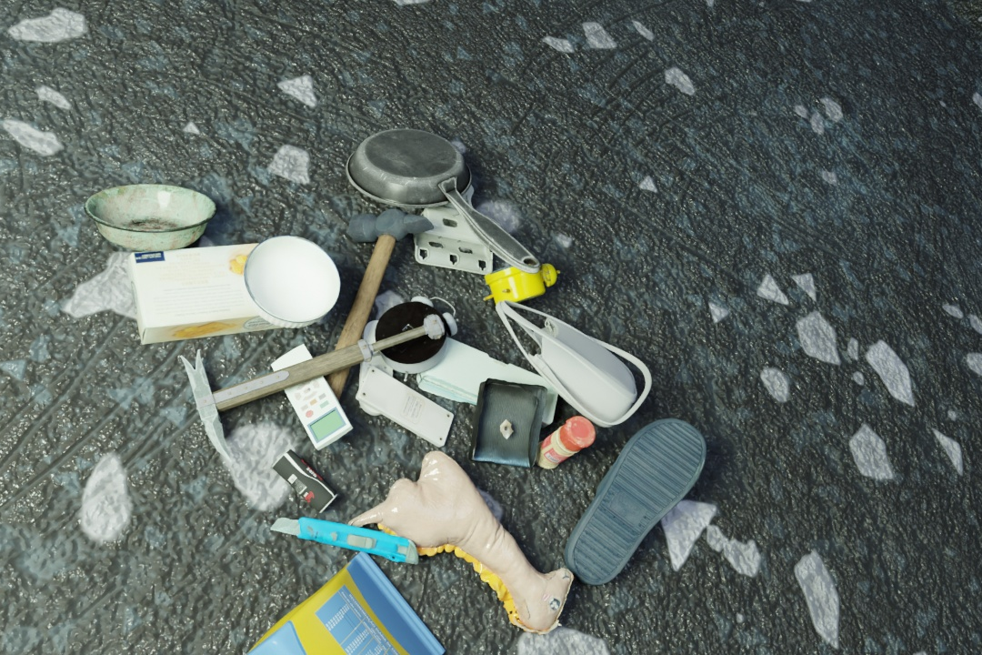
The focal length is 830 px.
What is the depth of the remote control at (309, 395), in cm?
103.0
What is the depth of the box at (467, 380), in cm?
114.7
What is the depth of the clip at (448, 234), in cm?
123.8
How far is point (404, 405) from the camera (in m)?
1.087
